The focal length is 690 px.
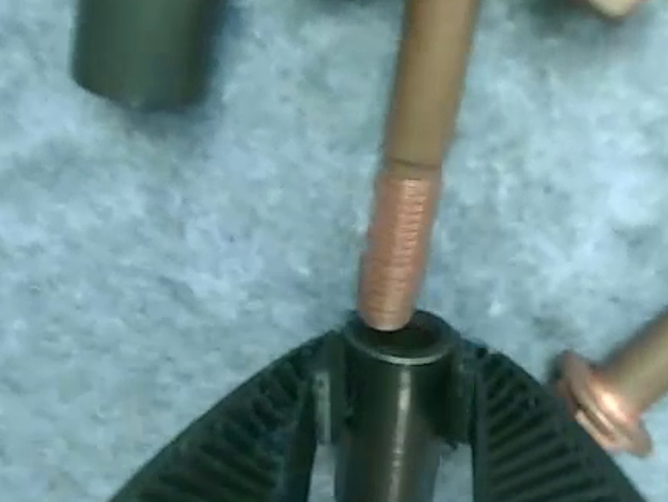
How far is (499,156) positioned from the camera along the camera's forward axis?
10.2 centimetres

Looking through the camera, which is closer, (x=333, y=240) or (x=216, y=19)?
(x=216, y=19)

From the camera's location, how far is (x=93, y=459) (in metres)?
0.14

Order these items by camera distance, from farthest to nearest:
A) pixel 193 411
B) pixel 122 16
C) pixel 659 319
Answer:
pixel 193 411
pixel 659 319
pixel 122 16

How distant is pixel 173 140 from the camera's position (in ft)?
0.35

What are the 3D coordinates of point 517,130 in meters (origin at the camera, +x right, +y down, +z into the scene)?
(0.027, -0.018, 0.100)

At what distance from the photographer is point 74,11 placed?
0.331 ft

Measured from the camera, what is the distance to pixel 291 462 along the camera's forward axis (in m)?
0.10

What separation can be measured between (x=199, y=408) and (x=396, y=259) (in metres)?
0.05

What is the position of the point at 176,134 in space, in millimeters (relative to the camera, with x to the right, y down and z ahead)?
(-24, -18, 107)

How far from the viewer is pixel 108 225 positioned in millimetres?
116

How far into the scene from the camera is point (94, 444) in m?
0.14

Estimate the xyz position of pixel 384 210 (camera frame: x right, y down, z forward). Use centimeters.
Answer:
(0.7, -0.6, 10.0)

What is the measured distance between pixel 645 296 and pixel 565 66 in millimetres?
41

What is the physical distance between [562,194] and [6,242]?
0.293 feet

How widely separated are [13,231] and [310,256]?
0.156ft

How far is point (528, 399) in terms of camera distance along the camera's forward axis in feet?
0.34

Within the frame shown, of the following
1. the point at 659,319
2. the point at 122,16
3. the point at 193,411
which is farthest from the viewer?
the point at 193,411

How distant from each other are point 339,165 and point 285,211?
0.039ft

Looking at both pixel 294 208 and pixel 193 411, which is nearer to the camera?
pixel 294 208

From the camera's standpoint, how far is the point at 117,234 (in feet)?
0.38

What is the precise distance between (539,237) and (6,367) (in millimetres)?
96

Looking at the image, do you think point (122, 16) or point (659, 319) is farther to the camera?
point (659, 319)
